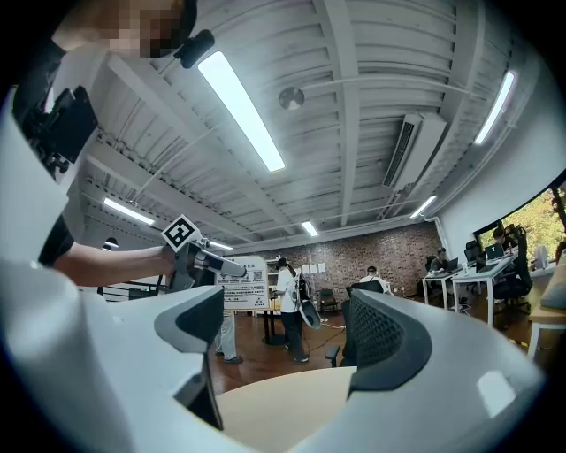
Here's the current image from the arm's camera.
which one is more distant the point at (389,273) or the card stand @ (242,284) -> point at (389,273)
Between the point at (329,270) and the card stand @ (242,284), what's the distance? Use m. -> 4.256
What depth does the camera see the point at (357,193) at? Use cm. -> 282.5
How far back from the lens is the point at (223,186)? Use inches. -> 93.6
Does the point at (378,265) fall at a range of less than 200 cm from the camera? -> No.
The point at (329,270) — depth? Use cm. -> 401.9
